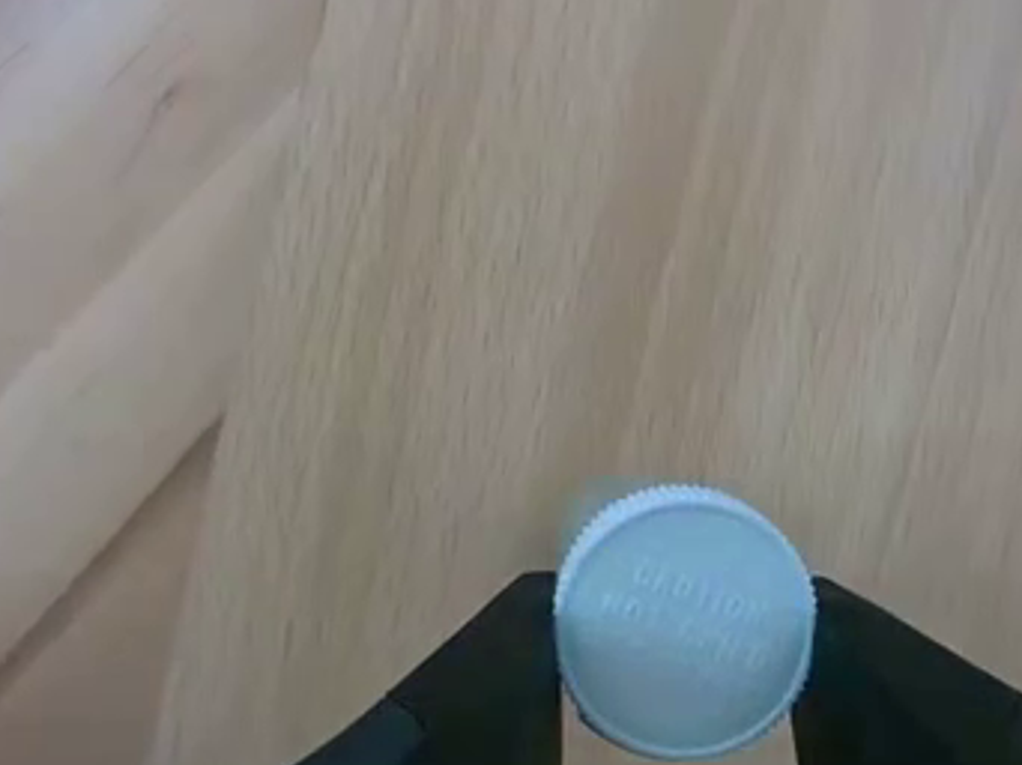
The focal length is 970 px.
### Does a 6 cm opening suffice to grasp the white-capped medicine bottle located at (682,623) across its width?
yes

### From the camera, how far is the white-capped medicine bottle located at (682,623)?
9.5 cm

